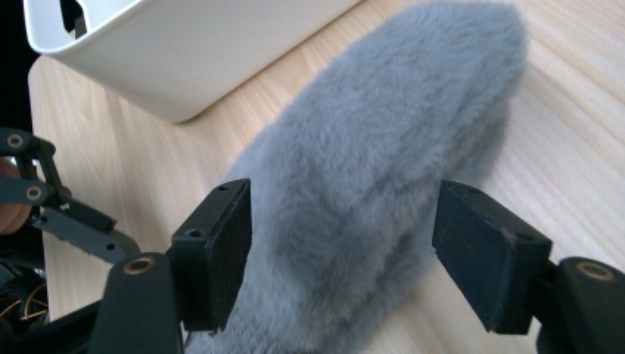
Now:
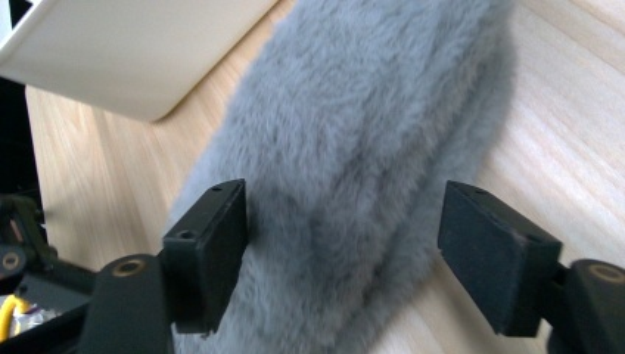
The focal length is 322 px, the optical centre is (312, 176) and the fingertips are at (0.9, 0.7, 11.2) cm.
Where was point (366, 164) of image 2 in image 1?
[392, 183]
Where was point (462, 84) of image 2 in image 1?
[473, 137]
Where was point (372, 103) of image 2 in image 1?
[407, 138]
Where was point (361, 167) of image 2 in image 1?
[388, 185]
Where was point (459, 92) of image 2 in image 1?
[470, 142]
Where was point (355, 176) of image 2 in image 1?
[381, 191]
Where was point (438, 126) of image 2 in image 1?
[449, 165]
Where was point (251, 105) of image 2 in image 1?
[309, 115]
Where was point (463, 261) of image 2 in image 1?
[457, 260]
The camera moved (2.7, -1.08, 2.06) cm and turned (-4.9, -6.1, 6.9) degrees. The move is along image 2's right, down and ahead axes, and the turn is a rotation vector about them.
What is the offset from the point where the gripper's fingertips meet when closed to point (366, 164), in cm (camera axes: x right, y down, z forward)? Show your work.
Same point in image 1: (392, 183)
Lens distortion: small
With the camera's turn undone = (392, 183) rotated by (4.9, 6.1, -6.9) degrees = (428, 143)
Parallax in x = 428 - 366 = 62 px
Pixels from centre = 428 - 312 = 116 px
Depth = (focal length · move right - pixels from centre · move ahead) / parallax = (322 · 2.7 - 116 · 2.06) / 62 = (869.4 - 238.96) / 62 = 630.44 / 62 = 10.2 cm
Right of the camera = (x - centre x) · depth / focal length = (366 - 312) · 10.2 / 322 = 1.7 cm
Down from the camera = (y - centre y) · depth / focal length = (164 - 176) · 10.2 / 322 = -0.4 cm
Offset = (right, down, depth) - fingertips = (1.7, -0.4, 10.2) - (0.9, 0.7, 11.2) = (0.8, -1.1, -1.0) cm
Between the fingers? maybe
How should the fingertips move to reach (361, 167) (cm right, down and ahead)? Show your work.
Same point in image 1: (388, 185)
Lens distortion: small
With the camera's turn undone = (388, 185) rotated by (4.9, 6.1, -6.9) degrees = (424, 146)
Parallax in x = 424 - 361 = 63 px
Pixels from centre = 424 - 312 = 112 px
Depth = (focal length · move right - pixels from centre · move ahead) / parallax = (322 · 2.7 - 112 · 2.06) / 63 = (869.4 - 230.72) / 63 = 638.68 / 63 = 10.1 cm
Right of the camera = (x - centre x) · depth / focal length = (361 - 312) · 10.1 / 322 = 1.5 cm
Down from the camera = (y - centre y) · depth / focal length = (167 - 176) · 10.1 / 322 = -0.3 cm
Offset = (right, down, depth) - fingertips = (1.5, -0.3, 10.1) - (0.9, 0.7, 11.2) = (0.6, -1.0, -1.1) cm
Between the fingers? maybe
